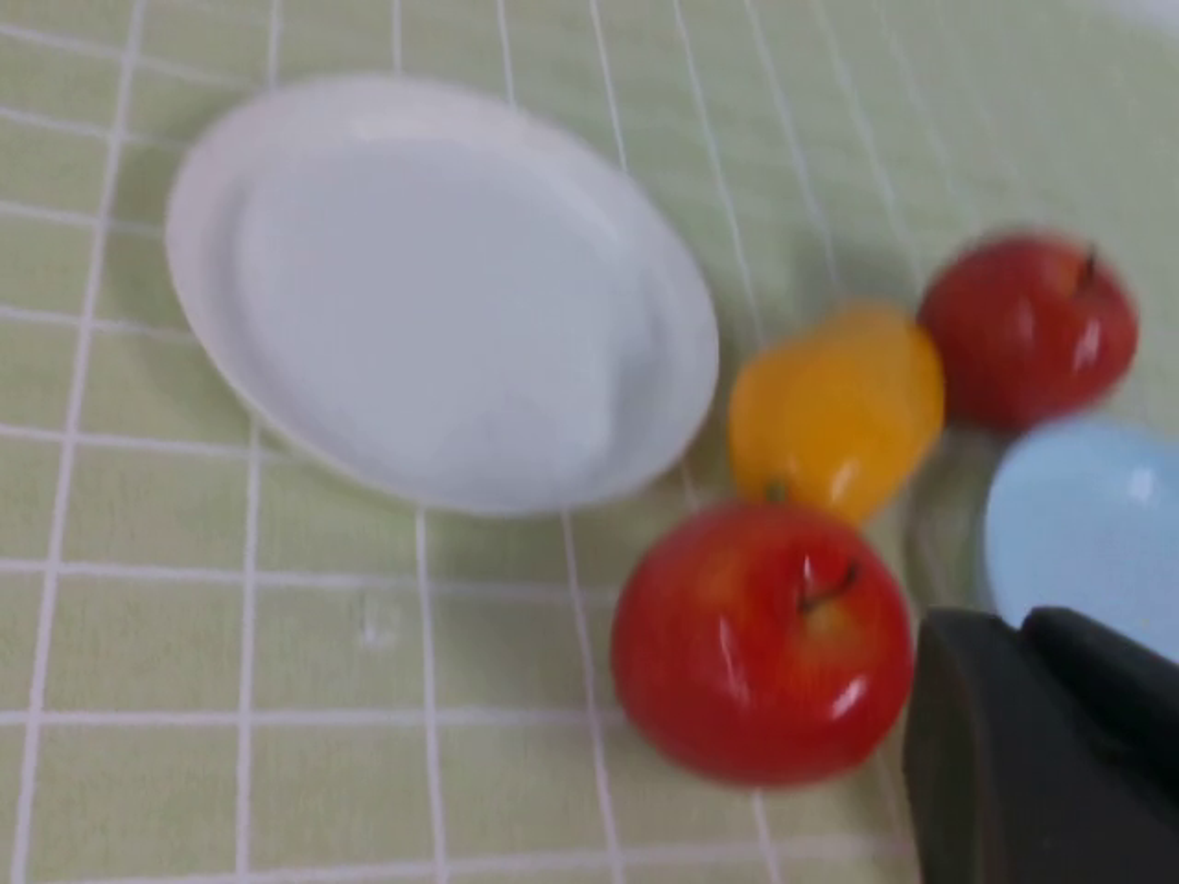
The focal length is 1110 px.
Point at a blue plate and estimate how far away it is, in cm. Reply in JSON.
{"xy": [1082, 501], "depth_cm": 43.9}
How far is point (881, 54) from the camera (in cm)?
58.9
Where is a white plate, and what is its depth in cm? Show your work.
Location: (452, 304)
Edge pixels: (177, 177), (703, 418)
Size in pixels = √((703 - 177)² + (418 - 177)²) = 579 px
True size ≈ 18.3 cm
Depth = focal length × true size / size in pixels = 1110 × 18.3 / 579 = 35.1 cm
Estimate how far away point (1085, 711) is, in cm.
9.1
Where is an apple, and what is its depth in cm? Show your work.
Location: (763, 643)
Edge pixels: (761, 503), (761, 785)
Size in pixels = 785 - 503 = 282 px
True size ≈ 7.4 cm
Depth = focal length × true size / size in pixels = 1110 × 7.4 / 282 = 29.1 cm
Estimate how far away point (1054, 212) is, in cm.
56.6
